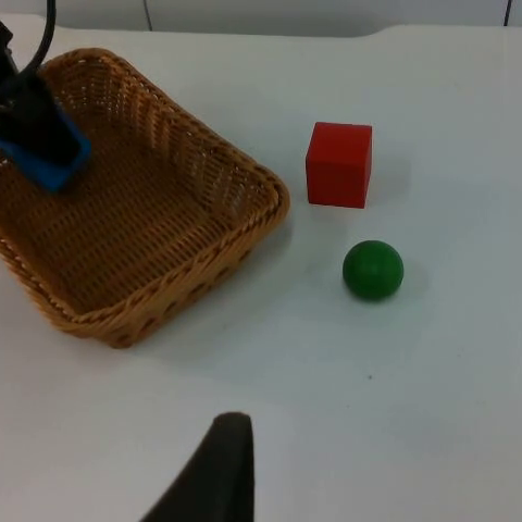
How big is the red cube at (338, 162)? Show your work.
Real size ≈ 6.4 cm
Edge pixels: (335, 205), (341, 124)
Apparent size = sqrt((341 - 335)^2 + (205 - 124)^2) = 81 px
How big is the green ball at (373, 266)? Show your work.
Real size ≈ 4.2 cm
Edge pixels: (373, 240), (373, 300)
Apparent size = 300 - 240 = 60 px
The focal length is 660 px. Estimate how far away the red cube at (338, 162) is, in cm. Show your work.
Depth = focal length * real size / apparent size = 660 * 6.4 / 81 = 52.1 cm
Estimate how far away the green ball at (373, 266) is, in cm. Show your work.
Depth = focal length * real size / apparent size = 660 * 4.2 / 60 = 46.2 cm
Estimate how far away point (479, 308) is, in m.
0.470
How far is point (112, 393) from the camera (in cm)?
44.5
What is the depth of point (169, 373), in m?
0.452
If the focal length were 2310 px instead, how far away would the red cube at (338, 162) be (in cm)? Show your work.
Depth = focal length * real size / apparent size = 2310 * 6.4 / 81 = 182.5 cm
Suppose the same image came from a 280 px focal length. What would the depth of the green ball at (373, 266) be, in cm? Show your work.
Depth = focal length * real size / apparent size = 280 * 4.2 / 60 = 19.6 cm
